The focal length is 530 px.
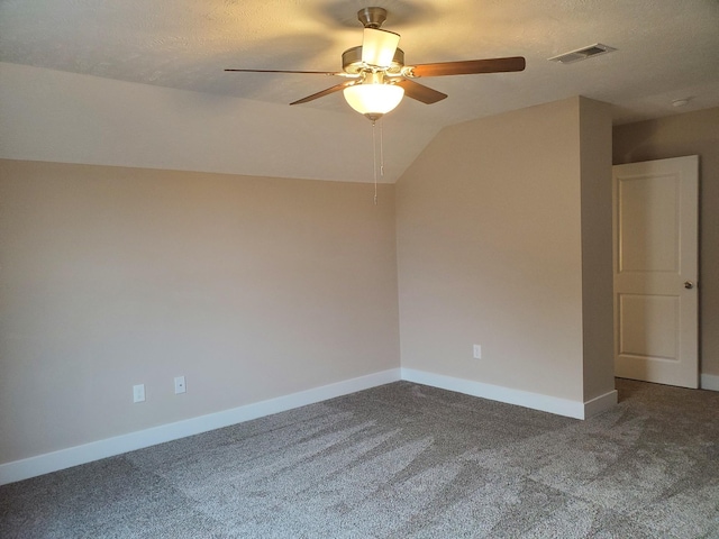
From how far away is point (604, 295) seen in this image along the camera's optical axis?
3.95 m

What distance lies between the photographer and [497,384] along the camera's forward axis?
4316mm

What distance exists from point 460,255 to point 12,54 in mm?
3346

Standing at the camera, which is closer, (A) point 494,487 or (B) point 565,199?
(A) point 494,487

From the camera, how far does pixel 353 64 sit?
2.35m

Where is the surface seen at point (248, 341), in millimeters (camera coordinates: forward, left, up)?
(4078, 853, -558)

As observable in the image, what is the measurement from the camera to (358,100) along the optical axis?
2.29 m

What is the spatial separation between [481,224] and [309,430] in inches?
83.5

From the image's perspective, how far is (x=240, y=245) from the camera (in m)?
4.03

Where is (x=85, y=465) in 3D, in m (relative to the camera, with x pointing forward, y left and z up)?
(3.28, 1.70, -1.21)

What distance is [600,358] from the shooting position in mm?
3922

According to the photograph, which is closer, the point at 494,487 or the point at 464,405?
the point at 494,487

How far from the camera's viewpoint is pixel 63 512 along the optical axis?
2.70 metres

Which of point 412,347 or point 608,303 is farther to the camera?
point 412,347

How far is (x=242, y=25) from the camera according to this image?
2.27 m

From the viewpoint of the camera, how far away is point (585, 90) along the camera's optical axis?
139 inches

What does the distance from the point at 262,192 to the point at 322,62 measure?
1540 millimetres

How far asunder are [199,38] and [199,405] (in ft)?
8.27

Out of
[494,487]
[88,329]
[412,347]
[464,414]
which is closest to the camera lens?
[494,487]

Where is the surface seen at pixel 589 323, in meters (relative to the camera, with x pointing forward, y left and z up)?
(3.81, -1.65, -0.39)

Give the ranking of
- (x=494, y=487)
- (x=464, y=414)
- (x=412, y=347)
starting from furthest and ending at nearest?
1. (x=412, y=347)
2. (x=464, y=414)
3. (x=494, y=487)

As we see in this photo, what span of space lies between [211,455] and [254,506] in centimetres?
80

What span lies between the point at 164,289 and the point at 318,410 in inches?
59.9
